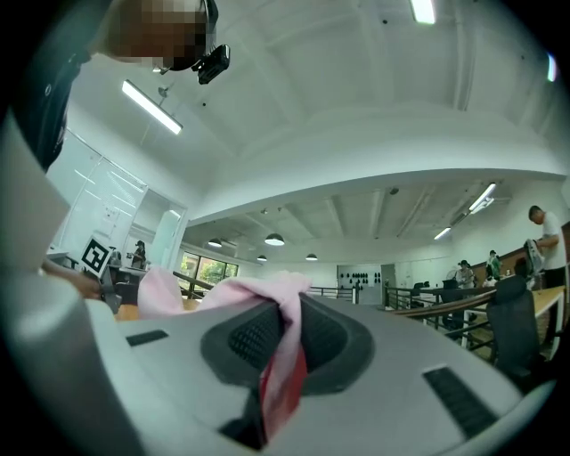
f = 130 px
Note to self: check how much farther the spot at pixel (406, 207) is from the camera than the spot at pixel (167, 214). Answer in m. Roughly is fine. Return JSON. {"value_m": 1.3}
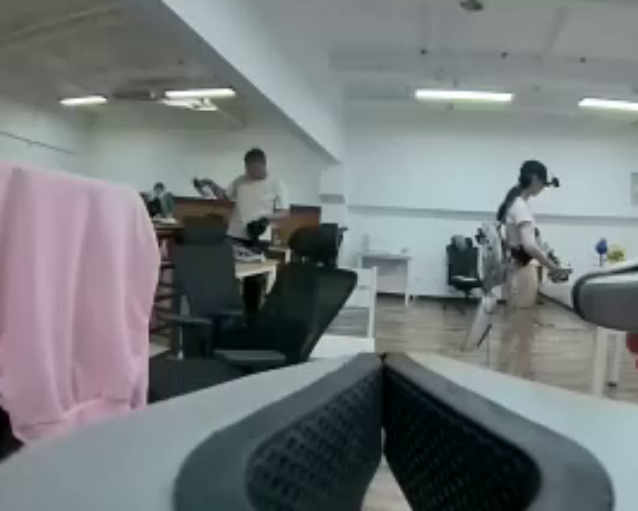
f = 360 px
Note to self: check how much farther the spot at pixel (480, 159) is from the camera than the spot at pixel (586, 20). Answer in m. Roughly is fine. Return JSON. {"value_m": 2.4}
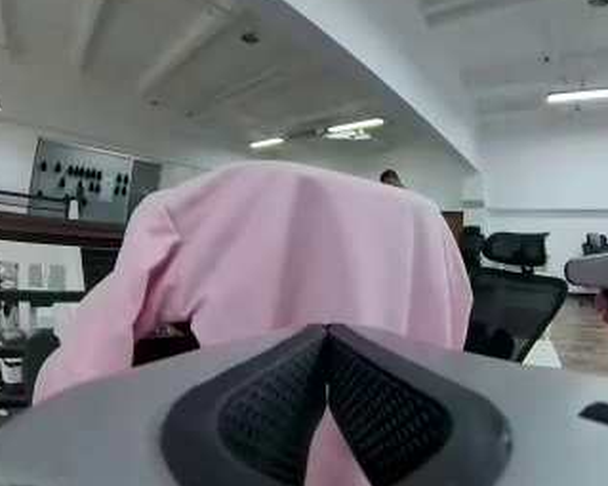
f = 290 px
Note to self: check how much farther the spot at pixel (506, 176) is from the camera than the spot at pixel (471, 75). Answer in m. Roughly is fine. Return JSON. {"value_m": 0.8}
